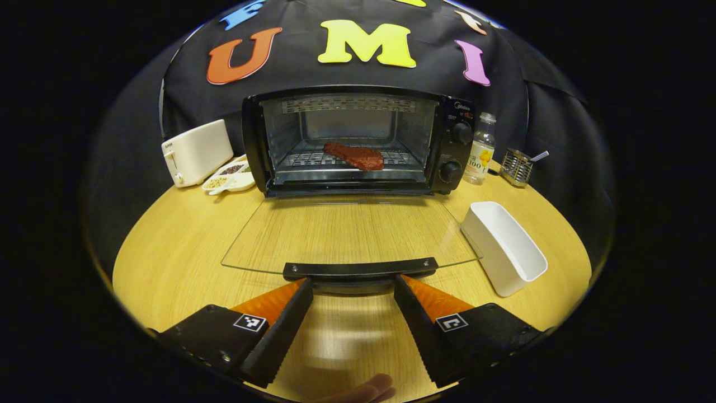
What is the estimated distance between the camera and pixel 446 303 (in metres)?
0.086

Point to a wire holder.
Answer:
[517, 167]

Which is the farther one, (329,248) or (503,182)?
(503,182)

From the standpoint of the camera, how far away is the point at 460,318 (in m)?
0.061

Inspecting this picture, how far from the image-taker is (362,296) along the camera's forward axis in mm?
148

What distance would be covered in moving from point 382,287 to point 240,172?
1.338ft

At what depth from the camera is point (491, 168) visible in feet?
1.379

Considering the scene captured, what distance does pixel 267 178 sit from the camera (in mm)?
254

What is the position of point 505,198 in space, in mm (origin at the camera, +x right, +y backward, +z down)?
(328, -287, -15)

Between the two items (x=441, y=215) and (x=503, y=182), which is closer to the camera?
(x=441, y=215)

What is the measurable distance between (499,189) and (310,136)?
48.0 centimetres

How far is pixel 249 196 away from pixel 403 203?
276 mm

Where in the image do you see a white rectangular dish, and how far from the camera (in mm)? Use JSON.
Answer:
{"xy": [503, 246], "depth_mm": 129}

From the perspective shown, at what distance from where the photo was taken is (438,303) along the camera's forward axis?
8.9 cm

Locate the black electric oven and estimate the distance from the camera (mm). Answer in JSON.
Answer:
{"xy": [358, 139], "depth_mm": 410}

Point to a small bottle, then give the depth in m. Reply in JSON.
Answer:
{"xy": [481, 150], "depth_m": 0.280}

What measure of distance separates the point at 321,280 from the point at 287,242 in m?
0.090

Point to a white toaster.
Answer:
(196, 153)

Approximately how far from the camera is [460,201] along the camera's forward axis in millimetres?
278

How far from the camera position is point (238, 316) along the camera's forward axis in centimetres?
6.1

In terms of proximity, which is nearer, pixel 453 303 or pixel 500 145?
pixel 453 303

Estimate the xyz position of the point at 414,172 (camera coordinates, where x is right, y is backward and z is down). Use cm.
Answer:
(9.1, -26.2, -5.8)
